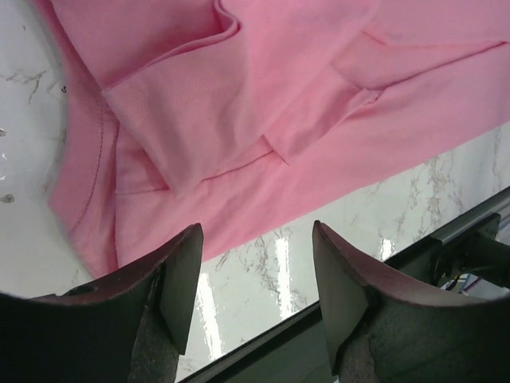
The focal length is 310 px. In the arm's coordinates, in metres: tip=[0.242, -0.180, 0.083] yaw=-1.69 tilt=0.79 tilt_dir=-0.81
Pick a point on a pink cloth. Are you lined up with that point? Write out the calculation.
Pink cloth: pixel (231, 116)
Going straight down, the gripper lands at: (196, 192)
Error right in the picture ≈ 0.019 m
Error up in the picture ≈ 0.051 m
Picture right, in the arm's axes = (cos(yaw), sin(yaw)) = (cos(-1.69), sin(-1.69)) = (-0.119, -0.993)
Picture up, in the arm's axes = (-sin(yaw), cos(yaw)) = (0.993, -0.119)
Move = error right × picture right + error up × picture up = 0.019 × (-0.119, -0.993) + 0.051 × (0.993, -0.119) = (0.048, -0.025) m
Target = tip + move = (0.242, -0.180) + (0.048, -0.025) = (0.290, -0.205) m
Length of the move = √(0.048² + (-0.025)²) = 0.054 m
Lined up (within 0.02 m)? 0.054 ≥ 0.02, so no
